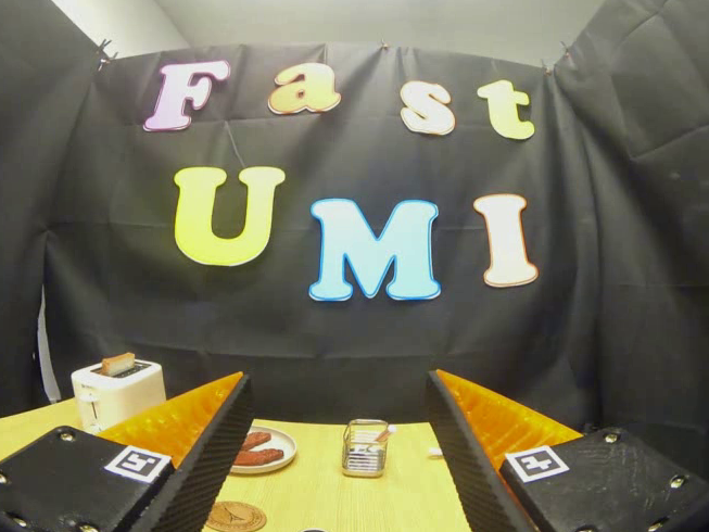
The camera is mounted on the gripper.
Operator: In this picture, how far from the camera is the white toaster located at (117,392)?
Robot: 0.483 m
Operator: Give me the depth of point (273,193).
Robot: 0.886 m
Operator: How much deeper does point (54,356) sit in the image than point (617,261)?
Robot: 0.126 m
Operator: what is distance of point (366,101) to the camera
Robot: 0.948 m
